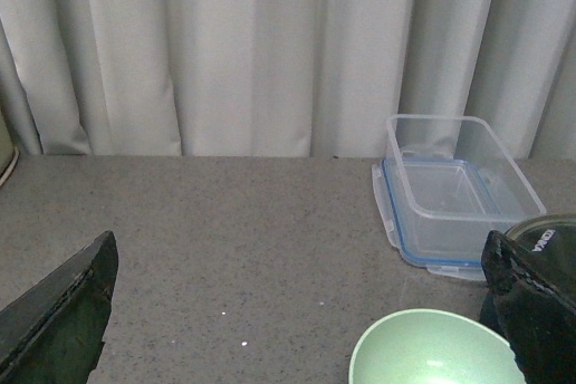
- How far ahead of the fingertips is the pale green bowl @ (439,361), measured along the gripper's pointing direction?
- 5.6in
- fingertips to the dark round lid @ (567,243), forward component along the gripper's axis only?
- 8.0in
- how much sideways and how much vertical for the gripper to target the dark round lid @ (567,243)
- 10.0in to the right, 7.5in down
- how far left-right is the pale green bowl @ (439,361) relative to the hand
- 5.5in to the right
